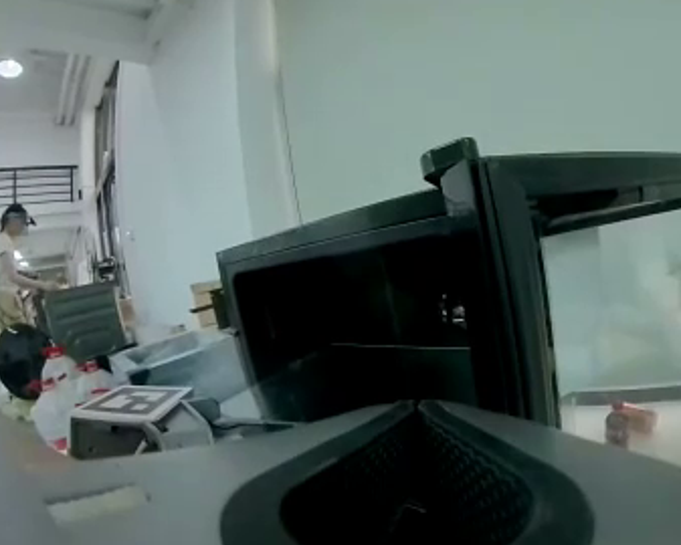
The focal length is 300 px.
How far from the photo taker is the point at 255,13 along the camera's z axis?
3.775 ft

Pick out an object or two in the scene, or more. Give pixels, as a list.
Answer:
- fridge (364, 301)

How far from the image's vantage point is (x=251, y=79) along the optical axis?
1.151 m

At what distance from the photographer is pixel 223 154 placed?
1.221 meters

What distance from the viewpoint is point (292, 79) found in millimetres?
1179

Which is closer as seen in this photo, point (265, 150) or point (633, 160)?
point (633, 160)

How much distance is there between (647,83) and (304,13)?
1.297 metres

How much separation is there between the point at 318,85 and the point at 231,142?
40.0cm

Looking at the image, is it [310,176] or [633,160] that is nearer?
[633,160]

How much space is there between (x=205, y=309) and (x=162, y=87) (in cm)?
142.7

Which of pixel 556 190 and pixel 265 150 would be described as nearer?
pixel 556 190

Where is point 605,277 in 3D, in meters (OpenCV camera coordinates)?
(0.170, 0.005, 0.151)

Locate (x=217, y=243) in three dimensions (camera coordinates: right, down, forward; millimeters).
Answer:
(-544, -123, 1362)

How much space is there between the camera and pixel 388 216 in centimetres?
20.9

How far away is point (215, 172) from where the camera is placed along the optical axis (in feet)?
4.221

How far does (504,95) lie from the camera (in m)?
0.665

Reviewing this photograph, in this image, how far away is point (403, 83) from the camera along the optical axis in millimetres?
860

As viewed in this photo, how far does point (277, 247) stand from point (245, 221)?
36.21 inches
